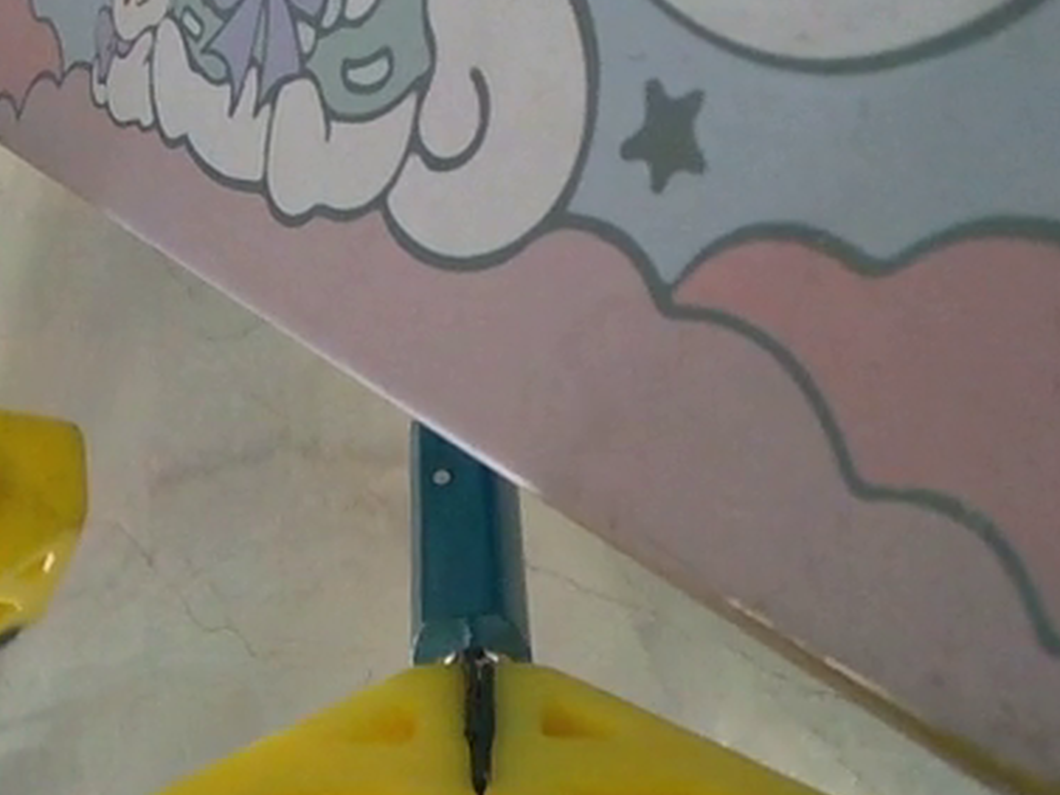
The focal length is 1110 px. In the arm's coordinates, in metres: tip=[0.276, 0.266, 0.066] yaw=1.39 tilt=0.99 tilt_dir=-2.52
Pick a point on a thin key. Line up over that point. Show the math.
Thin key: at (482, 698)
Spot straight below the gripper: (840, 656)
Error right in the image ≈ 0.008 m (measured in the arm's xy plane; from this camera angle, the point appears left of the landing spot)
Error up in the image ≈ 0.005 m (measured in the arm's xy plane; from this camera angle, the point appears below the landing spot)
Image right, in the arm's axes = (cos(yaw), sin(yaw)) = (cos(1.39), sin(1.39)) = (0.180, 0.984)
Image up, in the arm's axes = (-sin(yaw), cos(yaw)) = (-0.984, 0.180)
Move = error right × image right + error up × image up = 0.008 × (0.180, 0.984) + 0.005 × (-0.984, 0.180) = (-0.003, 0.009) m
Target = tip + move = (0.276, 0.266) + (-0.003, 0.009) = (0.273, 0.275) m
Length of the move = √((-0.003)² + 0.009²) = 0.009 m
Lined up to begin with (within 0.02 m)? 0.009 < 0.02, so yes
